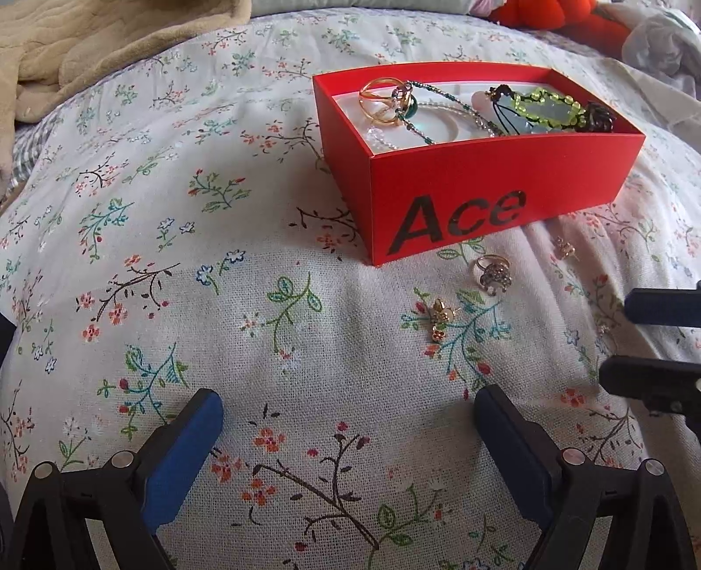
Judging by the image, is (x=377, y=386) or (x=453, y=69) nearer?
(x=377, y=386)

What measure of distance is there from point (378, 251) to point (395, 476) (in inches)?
3.48

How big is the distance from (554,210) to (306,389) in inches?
6.17

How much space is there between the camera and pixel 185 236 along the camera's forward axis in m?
0.149

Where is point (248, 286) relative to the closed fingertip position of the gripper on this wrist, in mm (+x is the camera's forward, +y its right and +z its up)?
(1, -43, 39)

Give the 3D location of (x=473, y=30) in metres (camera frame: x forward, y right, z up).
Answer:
(0.325, 0.179, 0.386)

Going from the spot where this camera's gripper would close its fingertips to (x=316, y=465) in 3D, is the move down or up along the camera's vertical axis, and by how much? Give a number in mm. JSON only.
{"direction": "down", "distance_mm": 21}

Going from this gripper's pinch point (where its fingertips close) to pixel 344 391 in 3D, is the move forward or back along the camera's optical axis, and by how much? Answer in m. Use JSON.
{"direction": "back", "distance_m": 0.021}

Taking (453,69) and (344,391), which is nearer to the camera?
(344,391)

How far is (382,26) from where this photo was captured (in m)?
0.319

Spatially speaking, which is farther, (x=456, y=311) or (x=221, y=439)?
(x=456, y=311)

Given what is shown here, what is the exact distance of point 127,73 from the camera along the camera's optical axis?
304 millimetres

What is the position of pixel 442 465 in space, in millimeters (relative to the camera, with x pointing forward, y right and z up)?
(93, 30, -56)

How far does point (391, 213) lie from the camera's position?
0.119 meters

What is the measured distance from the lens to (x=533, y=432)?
0.077m

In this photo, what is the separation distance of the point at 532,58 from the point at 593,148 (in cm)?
38.1

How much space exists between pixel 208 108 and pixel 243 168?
0.470 ft

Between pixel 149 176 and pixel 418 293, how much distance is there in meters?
0.193

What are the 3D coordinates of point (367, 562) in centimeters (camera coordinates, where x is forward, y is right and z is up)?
(7.3, 0.5, -8.2)

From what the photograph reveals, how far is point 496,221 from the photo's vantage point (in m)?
0.142

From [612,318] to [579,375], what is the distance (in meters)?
0.042

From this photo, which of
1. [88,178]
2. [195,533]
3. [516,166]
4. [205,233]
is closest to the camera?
[195,533]

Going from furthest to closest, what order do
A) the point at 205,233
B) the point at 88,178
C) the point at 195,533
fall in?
the point at 88,178 > the point at 205,233 > the point at 195,533

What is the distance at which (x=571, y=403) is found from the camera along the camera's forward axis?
0.328 feet

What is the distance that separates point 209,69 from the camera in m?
0.310

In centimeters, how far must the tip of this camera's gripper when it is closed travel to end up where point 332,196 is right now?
9.4

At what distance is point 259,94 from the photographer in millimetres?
269
